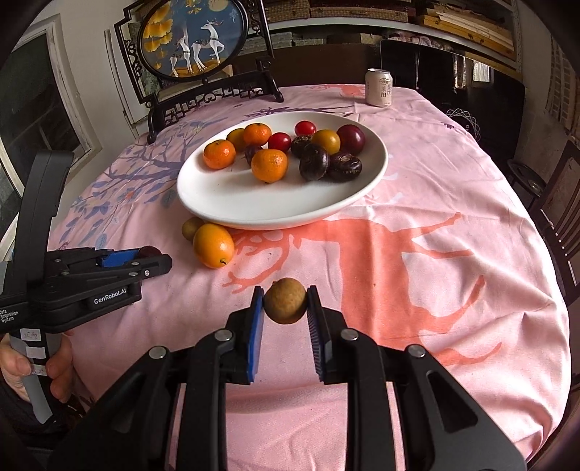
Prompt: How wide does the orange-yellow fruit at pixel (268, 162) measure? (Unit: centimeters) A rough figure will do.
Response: 4 cm

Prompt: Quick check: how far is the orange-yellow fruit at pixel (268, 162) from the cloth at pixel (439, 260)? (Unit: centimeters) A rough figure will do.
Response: 19 cm

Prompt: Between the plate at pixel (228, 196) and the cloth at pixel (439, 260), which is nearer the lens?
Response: The cloth

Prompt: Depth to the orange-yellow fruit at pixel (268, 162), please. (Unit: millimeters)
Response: 224 mm

